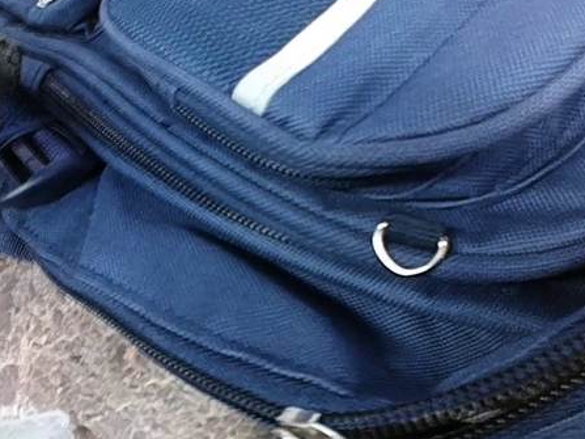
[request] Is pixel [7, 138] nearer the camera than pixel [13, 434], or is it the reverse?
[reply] pixel [13, 434]
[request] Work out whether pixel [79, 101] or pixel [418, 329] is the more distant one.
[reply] pixel [79, 101]
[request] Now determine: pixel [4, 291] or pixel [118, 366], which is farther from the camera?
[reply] pixel [4, 291]
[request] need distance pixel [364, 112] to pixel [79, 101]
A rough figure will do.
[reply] 0.09 m
